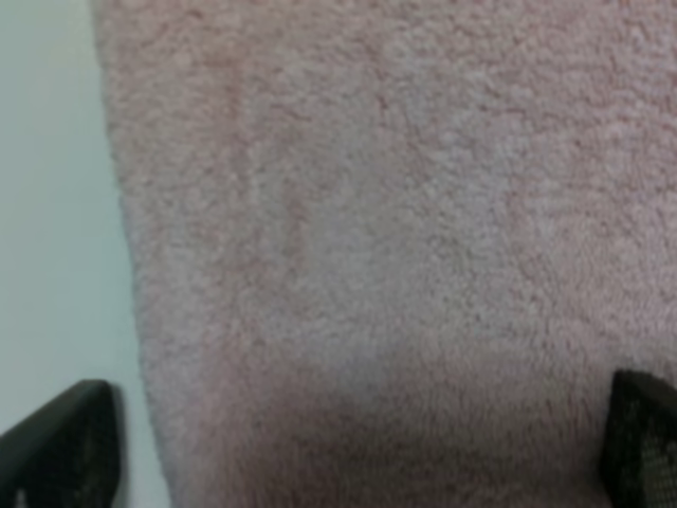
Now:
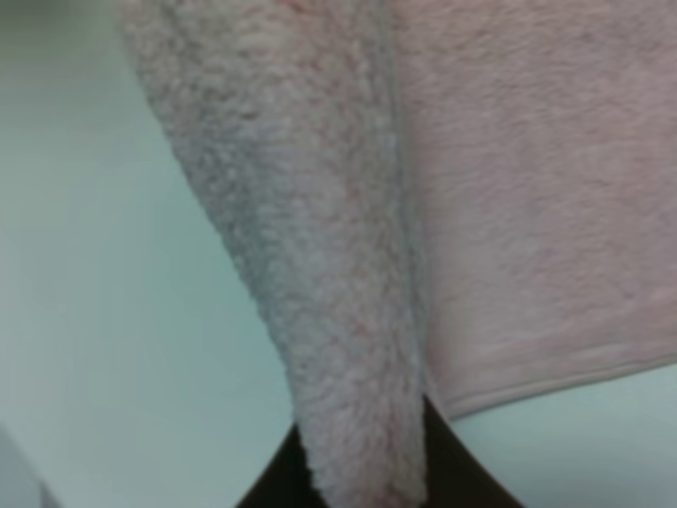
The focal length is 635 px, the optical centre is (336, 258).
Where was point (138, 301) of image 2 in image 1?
out of view
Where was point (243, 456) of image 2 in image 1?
out of view
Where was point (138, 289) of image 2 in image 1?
out of view
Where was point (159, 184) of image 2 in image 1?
out of view
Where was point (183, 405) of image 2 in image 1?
out of view
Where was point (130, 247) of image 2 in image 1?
out of view
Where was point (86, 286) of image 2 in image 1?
out of view
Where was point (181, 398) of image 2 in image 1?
out of view
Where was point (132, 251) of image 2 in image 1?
out of view
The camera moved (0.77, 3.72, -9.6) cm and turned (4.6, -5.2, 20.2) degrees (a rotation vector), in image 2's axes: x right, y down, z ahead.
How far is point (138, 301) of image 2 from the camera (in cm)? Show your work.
Same point in image 1: out of view, so can't triangulate
Estimated depth ≈ 21.0 cm
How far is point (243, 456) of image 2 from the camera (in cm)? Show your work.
Same point in image 1: out of view, so can't triangulate
Estimated depth ≈ 21.7 cm
